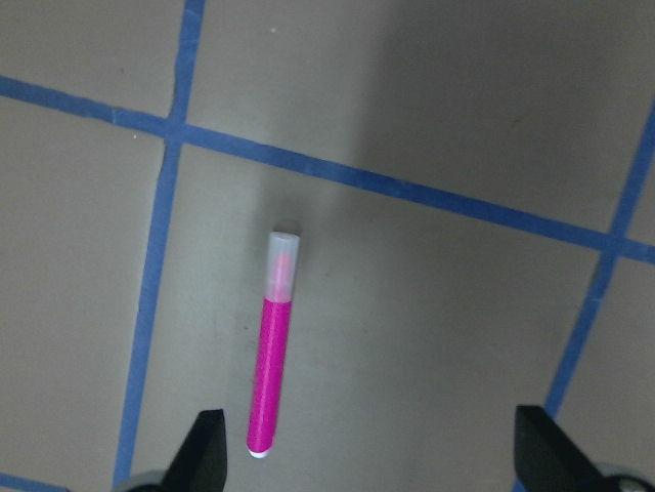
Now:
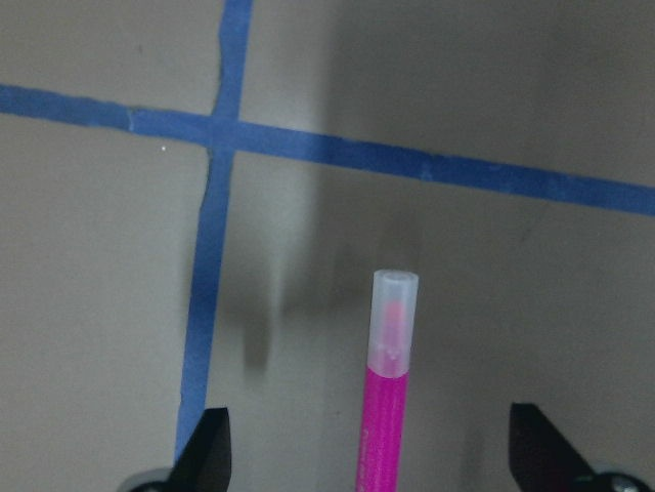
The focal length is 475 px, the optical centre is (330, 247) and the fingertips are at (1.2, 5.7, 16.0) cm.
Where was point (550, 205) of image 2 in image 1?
[389, 199]
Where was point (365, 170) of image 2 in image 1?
[268, 164]
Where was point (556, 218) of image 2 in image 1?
[392, 209]
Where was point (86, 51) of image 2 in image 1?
[86, 68]
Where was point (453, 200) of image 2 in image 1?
[325, 190]
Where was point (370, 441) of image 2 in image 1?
[264, 345]
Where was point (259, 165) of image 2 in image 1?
[198, 154]
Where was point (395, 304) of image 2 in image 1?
[283, 255]
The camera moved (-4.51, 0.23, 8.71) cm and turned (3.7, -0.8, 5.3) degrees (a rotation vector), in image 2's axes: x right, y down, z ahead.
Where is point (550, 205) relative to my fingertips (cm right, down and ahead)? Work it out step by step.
In image 1: (389, 199)
Lens distortion: small
Without the rotation = (389, 199) rotated by (-3.7, 0.8, -5.3) degrees = (392, 224)
Parallax in x = 392 - 550 = -158 px
Pixels from centre = 392 - 330 = 62 px
Depth = (focal length * move right - pixels from centre * move ahead) / parallax = (475 * (-4.51) - 62 * 8.71) / (-158) = (-2142.25 - 540.02) / (-158) = -2682.27 / (-158) = 17.0 cm
Right of the camera = (x - centre x) * depth / focal length = (550 - 330) * 17.0 / 475 = 7.9 cm
Down from the camera = (y - centre y) * depth / focal length = (205 - 247) * 17.0 / 475 = -1.5 cm
From the fingertips = (right, down, depth) - fingertips = (7.9, -1.5, 17.0) - (1.2, 5.7, 16.0) = (6.7, -7.2, 1.0) cm
If I closed now, would that point be between the fingertips? no
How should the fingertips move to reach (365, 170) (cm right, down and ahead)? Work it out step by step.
In image 1: (268, 164)
Lens distortion: small
Without the rotation = (268, 164) rotated by (-3.7, 0.8, -5.3) degrees = (269, 201)
Parallax in x = 269 - 365 = -96 px
Pixels from centre = 269 - 330 = -61 px
Depth = (focal length * move right - pixels from centre * move ahead) / parallax = (475 * (-4.51) - (-61) * 8.71) / (-96) = (-2142.25 - (-531.31)) / (-96) = -1610.94 / (-96) = 16.8 cm
Right of the camera = (x - centre x) * depth / focal length = (365 - 330) * 16.8 / 475 = 1.2 cm
Down from the camera = (y - centre y) * depth / focal length = (170 - 247) * 16.8 / 475 = -2.7 cm
From the fingertips = (right, down, depth) - fingertips = (1.2, -2.7, 16.8) - (1.2, 5.7, 16.0) = (0.0, -8.4, 0.8) cm
If I closed now, would that point be between the fingertips? no
